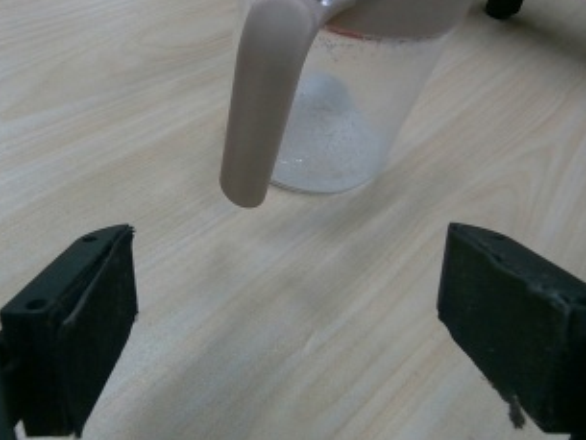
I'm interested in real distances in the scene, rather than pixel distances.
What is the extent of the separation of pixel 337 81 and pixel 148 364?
0.366ft

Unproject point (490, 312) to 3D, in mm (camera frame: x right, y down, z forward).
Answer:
(38, 18, 83)

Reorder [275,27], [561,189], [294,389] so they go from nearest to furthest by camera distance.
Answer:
[275,27], [294,389], [561,189]

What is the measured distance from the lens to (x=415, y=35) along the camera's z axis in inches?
5.18

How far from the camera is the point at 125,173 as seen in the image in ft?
0.57

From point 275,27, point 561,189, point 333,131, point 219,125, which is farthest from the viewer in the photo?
point 561,189

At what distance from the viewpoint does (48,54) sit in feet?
0.68

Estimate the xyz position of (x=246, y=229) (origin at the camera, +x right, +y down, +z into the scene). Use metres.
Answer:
(-0.019, 0.004, 0.169)

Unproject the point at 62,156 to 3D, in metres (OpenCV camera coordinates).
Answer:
(-0.100, -0.027, 0.171)

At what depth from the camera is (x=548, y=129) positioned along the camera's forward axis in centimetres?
25.4

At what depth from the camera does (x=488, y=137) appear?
9.41 inches

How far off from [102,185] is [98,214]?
0.01 meters

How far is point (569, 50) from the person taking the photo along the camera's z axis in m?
0.32

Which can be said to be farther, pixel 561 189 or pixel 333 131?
pixel 561 189

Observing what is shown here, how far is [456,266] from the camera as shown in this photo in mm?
94

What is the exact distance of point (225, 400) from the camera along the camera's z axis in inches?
5.09

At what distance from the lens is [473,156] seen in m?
0.23

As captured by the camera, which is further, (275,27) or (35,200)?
(35,200)

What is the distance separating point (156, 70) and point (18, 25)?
0.08 meters

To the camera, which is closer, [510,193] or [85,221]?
[85,221]

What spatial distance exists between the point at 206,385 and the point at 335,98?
0.345 feet

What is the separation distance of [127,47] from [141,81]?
1.28 inches

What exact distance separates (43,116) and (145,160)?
0.178 feet
